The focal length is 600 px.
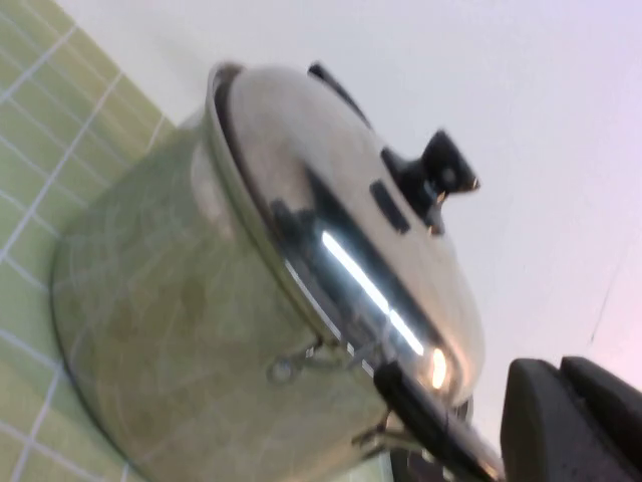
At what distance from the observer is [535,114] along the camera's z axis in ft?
1.86

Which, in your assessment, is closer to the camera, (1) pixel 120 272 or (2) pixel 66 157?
(1) pixel 120 272

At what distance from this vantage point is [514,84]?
1.811 ft

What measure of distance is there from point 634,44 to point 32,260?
1.675 ft

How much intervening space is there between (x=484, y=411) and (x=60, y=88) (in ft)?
2.01

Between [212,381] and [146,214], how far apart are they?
85 mm

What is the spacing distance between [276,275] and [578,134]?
1.447ft

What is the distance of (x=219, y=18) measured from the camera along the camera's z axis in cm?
52.7

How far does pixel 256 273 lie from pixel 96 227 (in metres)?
0.11

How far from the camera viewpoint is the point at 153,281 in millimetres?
274

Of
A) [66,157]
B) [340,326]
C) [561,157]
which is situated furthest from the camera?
[561,157]

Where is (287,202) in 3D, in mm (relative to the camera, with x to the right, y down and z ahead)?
(-13, -20, 258)

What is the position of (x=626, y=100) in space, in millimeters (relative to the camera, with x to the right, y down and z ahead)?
(283, -136, 560)

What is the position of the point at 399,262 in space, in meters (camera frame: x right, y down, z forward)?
(0.038, 0.006, 0.282)

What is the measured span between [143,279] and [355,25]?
34.3cm

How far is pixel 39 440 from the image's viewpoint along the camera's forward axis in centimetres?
26.0

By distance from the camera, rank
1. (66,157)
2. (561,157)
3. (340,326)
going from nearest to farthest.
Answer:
(340,326) < (66,157) < (561,157)

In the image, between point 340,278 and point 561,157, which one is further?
point 561,157

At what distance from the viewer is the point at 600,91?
55.5cm

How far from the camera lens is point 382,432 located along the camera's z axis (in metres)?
0.28

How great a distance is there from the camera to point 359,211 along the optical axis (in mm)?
281

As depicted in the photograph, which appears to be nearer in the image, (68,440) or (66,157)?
(68,440)

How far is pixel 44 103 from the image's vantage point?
16.81 inches
